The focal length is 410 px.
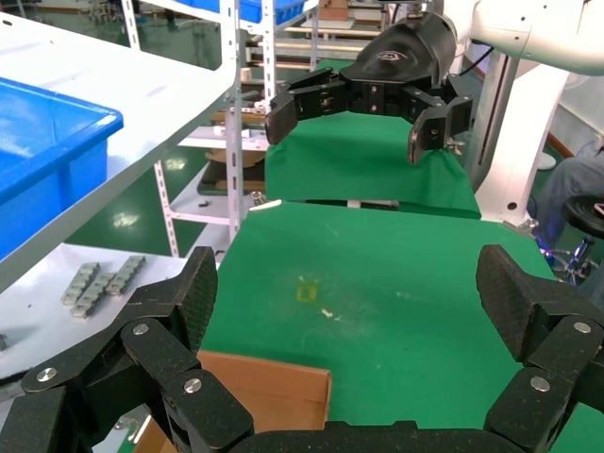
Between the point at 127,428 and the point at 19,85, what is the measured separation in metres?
0.418

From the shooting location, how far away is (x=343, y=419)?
0.491m

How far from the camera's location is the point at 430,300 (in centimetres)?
66.2

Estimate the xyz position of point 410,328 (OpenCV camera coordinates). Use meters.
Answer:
(0.163, 0.154, 0.610)

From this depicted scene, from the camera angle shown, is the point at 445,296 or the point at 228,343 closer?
the point at 228,343

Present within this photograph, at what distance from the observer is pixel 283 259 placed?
2.438ft

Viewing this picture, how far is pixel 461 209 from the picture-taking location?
1314mm

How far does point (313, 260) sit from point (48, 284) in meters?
0.555

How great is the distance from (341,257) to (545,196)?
1.682m

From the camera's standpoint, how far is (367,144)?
4.294 feet

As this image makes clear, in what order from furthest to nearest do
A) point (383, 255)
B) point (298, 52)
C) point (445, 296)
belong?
point (298, 52), point (383, 255), point (445, 296)

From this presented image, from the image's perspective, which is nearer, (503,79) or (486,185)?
(503,79)

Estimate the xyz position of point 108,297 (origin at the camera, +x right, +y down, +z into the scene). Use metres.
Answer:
(-0.385, 0.142, 0.827)

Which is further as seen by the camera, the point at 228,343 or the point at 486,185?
the point at 486,185

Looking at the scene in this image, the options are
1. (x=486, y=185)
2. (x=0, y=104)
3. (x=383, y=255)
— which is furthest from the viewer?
(x=486, y=185)

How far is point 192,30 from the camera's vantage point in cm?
544.5

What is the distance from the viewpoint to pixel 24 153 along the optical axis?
41.3 centimetres

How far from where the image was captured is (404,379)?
53.6 cm

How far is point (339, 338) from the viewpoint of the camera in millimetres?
593

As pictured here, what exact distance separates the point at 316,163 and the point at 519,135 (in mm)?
943

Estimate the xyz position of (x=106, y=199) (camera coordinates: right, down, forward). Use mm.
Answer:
(-183, -25, 390)

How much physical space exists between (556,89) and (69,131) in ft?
5.721

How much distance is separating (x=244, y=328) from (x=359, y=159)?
2.840ft
